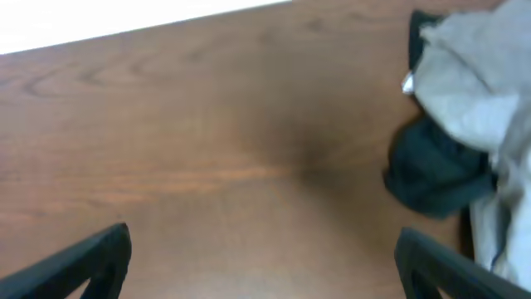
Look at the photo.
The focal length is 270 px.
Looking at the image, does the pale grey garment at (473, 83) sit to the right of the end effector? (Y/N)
Y.
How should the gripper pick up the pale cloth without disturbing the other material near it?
It should pinch a loose fold of the pale cloth gently and lift it slowly, checking that no other material is caught.
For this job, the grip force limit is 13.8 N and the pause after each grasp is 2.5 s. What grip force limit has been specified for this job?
13.8 N
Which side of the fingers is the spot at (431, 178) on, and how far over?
Right by 206 mm.
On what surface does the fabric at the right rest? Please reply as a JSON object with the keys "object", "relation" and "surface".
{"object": "fabric", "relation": "on", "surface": "brown wood-grain surface"}
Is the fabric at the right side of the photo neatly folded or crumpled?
The fabric appears crumpled rather than neatly folded.
